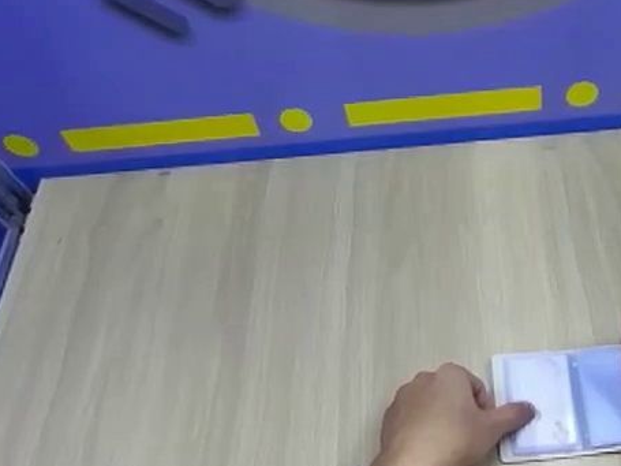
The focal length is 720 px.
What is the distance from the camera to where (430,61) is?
761 millimetres

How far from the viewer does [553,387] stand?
2.060 ft

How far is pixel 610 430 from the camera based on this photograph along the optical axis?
1.940 feet

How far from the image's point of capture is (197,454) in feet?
2.298

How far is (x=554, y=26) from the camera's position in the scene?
0.707 metres

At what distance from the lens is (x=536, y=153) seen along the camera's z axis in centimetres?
80.2

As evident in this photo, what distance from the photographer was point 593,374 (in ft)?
2.053
